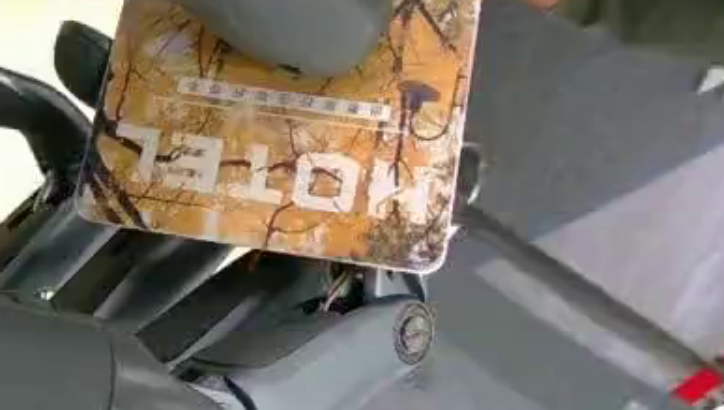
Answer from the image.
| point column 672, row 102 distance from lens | 3.22 meters. |
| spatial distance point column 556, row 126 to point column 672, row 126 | 1.02 meters. |
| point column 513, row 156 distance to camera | 2.47 meters. |
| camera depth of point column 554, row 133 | 2.60 meters. |
